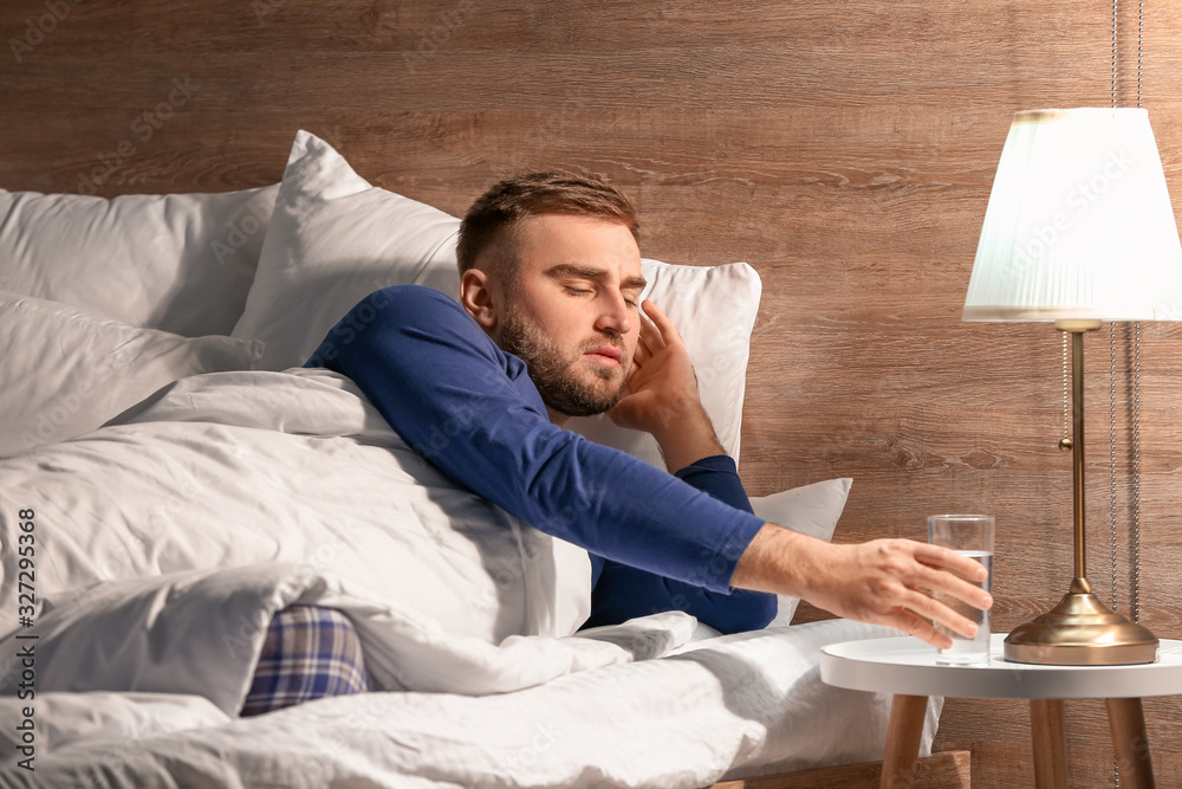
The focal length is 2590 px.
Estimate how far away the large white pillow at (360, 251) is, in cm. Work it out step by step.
Edge pixels: (332, 147), (261, 368)
Real span ≈ 25.8 cm
Apparent span = √((332 − 261)² + (368 − 147)²) = 232 px
Depth = focal length × real span ÷ apparent span = 2590 × 25.8 ÷ 232 = 288.0 cm
